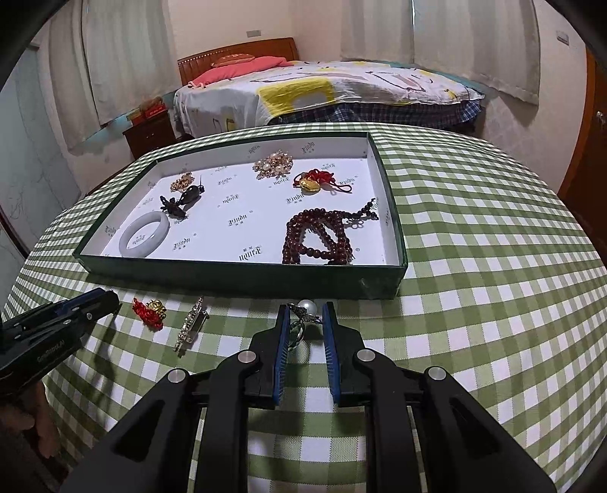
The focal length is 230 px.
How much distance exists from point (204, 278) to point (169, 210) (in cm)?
13.8

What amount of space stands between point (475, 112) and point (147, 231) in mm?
1534

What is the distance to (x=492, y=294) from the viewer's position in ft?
0.43

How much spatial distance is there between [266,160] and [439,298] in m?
0.24

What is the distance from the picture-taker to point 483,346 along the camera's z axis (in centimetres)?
10.9

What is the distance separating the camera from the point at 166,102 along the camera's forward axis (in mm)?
1626

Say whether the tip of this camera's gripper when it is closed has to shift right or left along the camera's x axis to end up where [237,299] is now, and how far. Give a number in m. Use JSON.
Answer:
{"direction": "left", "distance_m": 0.050}

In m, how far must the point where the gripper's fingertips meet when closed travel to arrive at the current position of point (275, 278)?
0.03

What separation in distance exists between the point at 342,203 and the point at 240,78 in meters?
1.78

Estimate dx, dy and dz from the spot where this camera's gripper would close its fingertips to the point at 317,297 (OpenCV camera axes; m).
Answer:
(0.006, -0.009, 0.019)

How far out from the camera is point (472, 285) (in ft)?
0.46

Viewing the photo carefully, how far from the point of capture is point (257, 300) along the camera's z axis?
0.506ft

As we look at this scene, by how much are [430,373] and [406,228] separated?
146mm

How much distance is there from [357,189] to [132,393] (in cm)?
26.8

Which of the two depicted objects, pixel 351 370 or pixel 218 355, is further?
pixel 218 355

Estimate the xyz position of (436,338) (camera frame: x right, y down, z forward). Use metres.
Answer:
(0.081, 0.052, 0.122)

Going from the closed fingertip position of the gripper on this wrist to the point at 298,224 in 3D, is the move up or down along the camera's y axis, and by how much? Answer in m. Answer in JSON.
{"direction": "up", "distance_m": 0.060}

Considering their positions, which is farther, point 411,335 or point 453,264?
point 453,264

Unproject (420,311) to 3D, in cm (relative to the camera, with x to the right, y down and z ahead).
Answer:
(7.4, 3.8, 13.6)

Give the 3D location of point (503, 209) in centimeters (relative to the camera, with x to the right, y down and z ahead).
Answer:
(23.0, -5.2, 19.5)

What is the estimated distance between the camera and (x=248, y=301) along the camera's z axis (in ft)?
0.51

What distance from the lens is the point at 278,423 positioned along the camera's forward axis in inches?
3.91

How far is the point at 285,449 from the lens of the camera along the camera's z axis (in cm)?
8.9

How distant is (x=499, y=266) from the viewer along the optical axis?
0.15 metres

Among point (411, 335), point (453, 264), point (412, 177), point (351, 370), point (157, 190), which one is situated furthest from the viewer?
point (157, 190)

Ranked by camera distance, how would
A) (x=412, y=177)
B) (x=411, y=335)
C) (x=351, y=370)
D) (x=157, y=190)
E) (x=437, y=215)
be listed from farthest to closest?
(x=157, y=190) > (x=412, y=177) > (x=437, y=215) > (x=411, y=335) > (x=351, y=370)

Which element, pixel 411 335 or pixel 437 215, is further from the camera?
pixel 437 215
